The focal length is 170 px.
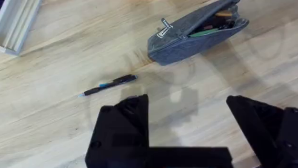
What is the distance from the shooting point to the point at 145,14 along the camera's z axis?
43.6 centimetres

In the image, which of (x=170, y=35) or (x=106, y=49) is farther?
(x=106, y=49)

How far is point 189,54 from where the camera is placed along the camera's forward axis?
395mm

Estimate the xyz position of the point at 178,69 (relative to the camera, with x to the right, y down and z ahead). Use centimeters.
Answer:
(7.4, -3.7, 44.0)

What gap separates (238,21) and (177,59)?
0.171 metres

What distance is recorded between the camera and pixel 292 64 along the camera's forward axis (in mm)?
464

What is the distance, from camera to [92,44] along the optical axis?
42.5 cm

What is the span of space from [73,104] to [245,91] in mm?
436

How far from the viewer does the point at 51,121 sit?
0.414 meters

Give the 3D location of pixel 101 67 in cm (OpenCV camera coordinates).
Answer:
(-11.5, -4.0, 42.5)

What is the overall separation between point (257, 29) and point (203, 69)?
182 millimetres

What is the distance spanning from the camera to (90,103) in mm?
421

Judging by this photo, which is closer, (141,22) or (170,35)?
(170,35)

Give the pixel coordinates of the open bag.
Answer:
[198,31]

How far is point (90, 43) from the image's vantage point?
0.424 m

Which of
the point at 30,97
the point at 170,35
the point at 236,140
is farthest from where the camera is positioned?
the point at 236,140

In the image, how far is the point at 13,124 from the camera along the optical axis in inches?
16.02

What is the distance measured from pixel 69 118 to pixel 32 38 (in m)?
0.208
